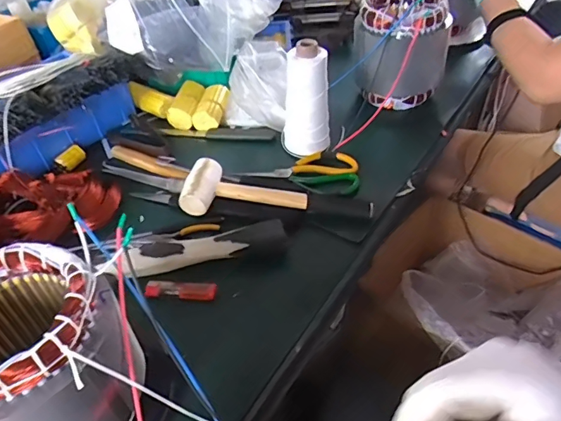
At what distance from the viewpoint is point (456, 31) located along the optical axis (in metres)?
1.09

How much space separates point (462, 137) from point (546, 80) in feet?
1.02

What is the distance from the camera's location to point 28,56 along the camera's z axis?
38.02 inches

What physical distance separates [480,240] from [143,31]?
2.814ft

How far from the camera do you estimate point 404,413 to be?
0.747 ft

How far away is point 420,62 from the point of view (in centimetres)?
80.5

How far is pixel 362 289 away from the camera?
0.93 meters

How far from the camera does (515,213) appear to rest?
1080mm

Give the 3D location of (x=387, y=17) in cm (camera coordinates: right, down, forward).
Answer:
(16.7, -30.2, 75.1)

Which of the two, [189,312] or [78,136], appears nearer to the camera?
[189,312]

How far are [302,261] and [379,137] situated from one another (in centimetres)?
40.2

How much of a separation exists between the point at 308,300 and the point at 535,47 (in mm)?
583

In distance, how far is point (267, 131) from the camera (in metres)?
0.79

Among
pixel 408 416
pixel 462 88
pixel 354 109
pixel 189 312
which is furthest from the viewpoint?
pixel 462 88

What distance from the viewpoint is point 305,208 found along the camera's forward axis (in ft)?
2.09

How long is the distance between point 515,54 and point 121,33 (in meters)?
0.69

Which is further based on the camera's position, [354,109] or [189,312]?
[354,109]

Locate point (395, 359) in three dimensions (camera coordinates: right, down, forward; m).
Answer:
(0.231, 0.301, 0.931)

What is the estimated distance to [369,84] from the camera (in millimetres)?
841

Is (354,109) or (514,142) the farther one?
(514,142)

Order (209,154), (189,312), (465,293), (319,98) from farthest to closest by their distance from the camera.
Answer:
(465,293)
(209,154)
(319,98)
(189,312)

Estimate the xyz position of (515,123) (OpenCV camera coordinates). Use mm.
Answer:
(608, -224, 1236)

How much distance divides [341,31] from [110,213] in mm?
681
